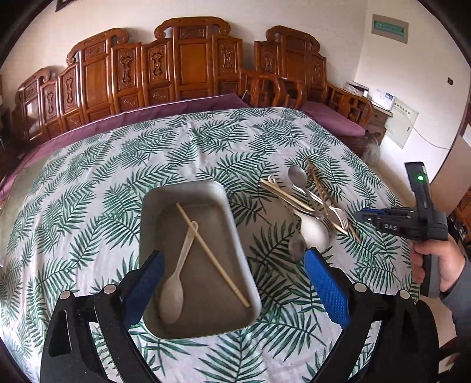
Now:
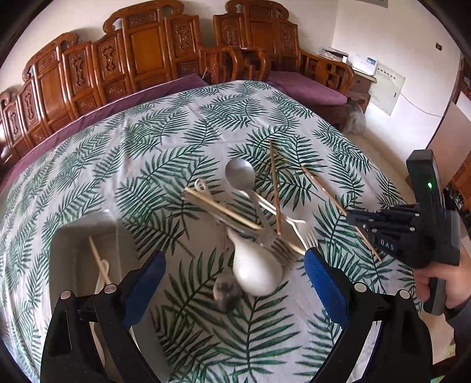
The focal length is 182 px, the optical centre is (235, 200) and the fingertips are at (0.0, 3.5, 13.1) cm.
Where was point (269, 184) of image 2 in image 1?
[315, 186]
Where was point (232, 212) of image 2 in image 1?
[296, 199]
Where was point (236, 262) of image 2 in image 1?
[302, 229]
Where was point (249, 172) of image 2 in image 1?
[304, 176]
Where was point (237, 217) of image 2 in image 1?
[299, 202]
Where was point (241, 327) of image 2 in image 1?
[306, 274]
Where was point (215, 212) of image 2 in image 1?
[284, 198]
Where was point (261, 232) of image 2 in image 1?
[315, 213]
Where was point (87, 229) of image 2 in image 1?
[181, 195]
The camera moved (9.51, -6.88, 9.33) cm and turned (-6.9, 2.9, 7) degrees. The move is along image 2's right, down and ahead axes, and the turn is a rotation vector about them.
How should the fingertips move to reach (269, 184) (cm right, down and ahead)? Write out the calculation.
In image 1: (315, 186)
Lens distortion: too large to triangulate
Depth by eye ~ 27.4 cm
Right of the camera ~ 5.3 cm
Down from the camera ~ -2.5 cm
Offset = (right, down, depth) - fingertips = (5.3, -2.5, 27.4) - (0.0, 3.5, 13.1) = (5.3, -6.0, 14.3) cm
Between the fingers? no
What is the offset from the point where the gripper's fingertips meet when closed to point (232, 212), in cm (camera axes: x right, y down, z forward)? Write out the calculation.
In image 1: (296, 199)
Lens distortion: small
Without the rotation = (296, 199) rotated by (6.9, -2.9, -7) degrees = (285, 170)
Disparity in x = 285 - 232 = 53 px
Pixels from centre = 285 - 235 = 50 px
Depth = (focal length * move right - pixels from centre * move ahead) / disparity = (182 * 9.51 - 50 * 9.33) / 53 = (1730.82 - 466.5) / 53 = 1264.32 / 53 = 23.9 cm
Right of the camera = (x - centre x) * depth / focal length = (232 - 235) * 23.9 / 182 = -0.4 cm
Down from the camera = (y - centre y) * depth / focal length = (212 - 200) * 23.9 / 182 = 1.6 cm
Offset = (right, down, depth) - fingertips = (-0.4, 1.6, 23.9) - (0.0, 3.5, 13.1) = (-0.4, -1.9, 10.8) cm
Between the fingers? no
